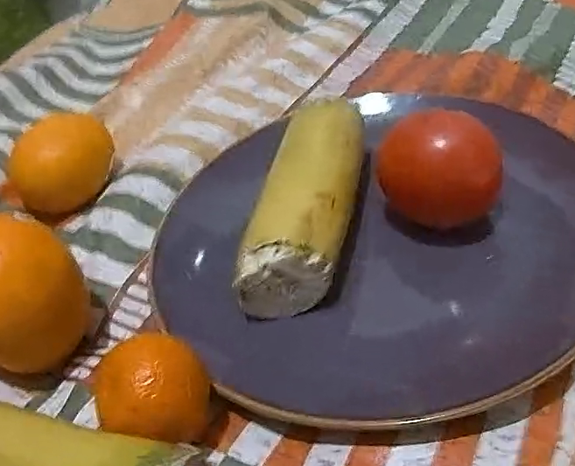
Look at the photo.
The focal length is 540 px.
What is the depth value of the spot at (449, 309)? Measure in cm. About 18 centimeters.
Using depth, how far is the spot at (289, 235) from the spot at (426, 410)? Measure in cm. About 8 centimeters.
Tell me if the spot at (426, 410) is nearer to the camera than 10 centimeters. No.
